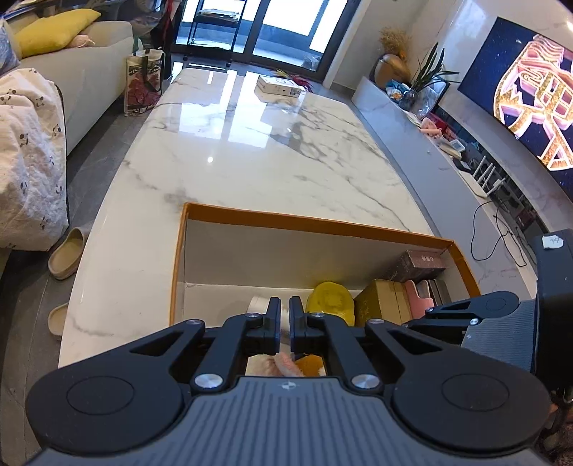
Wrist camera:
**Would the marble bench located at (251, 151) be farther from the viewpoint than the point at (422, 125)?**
No.

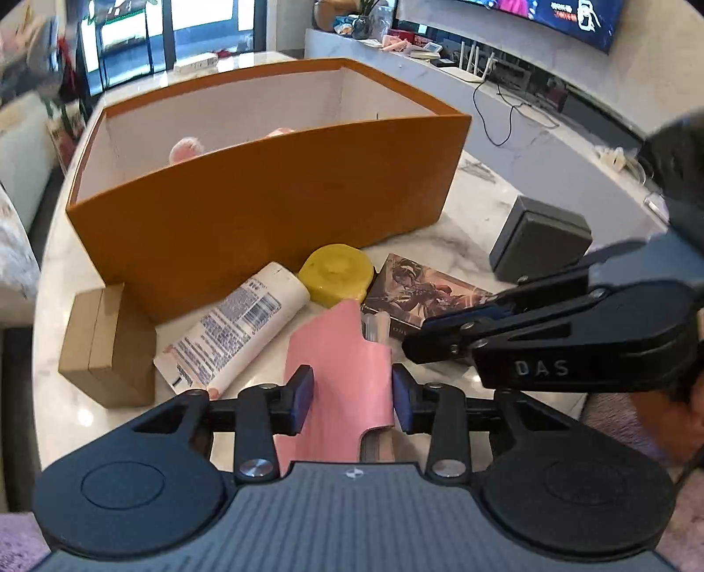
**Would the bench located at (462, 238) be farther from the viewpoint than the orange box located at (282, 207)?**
Yes.

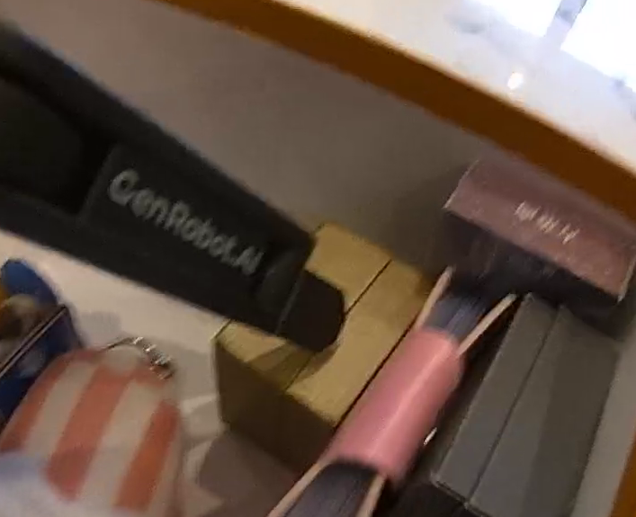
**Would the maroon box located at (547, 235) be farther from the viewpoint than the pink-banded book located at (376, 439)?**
Yes.

